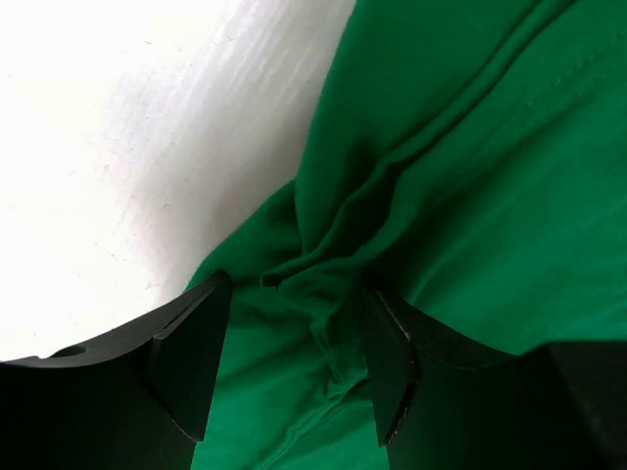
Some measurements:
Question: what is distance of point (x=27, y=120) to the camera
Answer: 4.4 inches

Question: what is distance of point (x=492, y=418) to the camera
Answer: 1.9 inches

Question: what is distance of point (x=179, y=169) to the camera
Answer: 5.0 inches

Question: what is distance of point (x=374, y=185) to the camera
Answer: 4.9 inches

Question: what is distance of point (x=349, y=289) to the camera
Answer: 5.5 inches

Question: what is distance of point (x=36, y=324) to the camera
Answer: 6.1 inches

